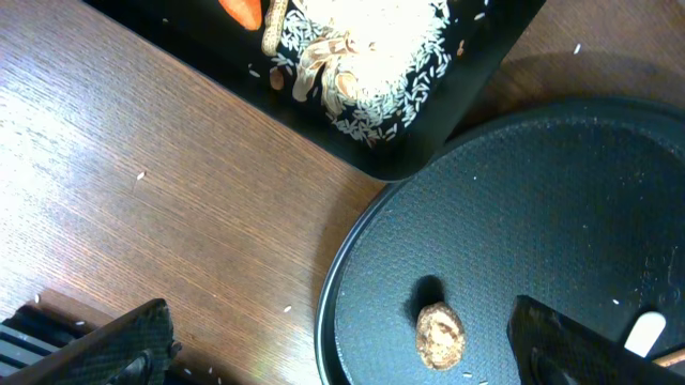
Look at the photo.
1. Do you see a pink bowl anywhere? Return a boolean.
false
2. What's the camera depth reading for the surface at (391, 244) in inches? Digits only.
10.1
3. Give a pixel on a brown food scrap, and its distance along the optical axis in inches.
(439, 334), 10.4 in
